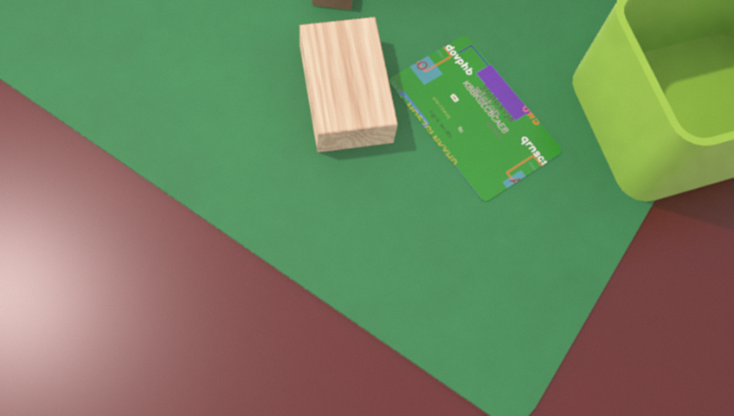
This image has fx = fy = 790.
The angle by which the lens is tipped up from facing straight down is 22°.
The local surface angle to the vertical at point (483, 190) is 90°.
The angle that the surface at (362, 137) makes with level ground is 90°.
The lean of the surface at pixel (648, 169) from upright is 0°.
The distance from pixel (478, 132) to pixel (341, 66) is 0.080 meters.
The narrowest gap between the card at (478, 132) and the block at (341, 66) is 0.005 meters.
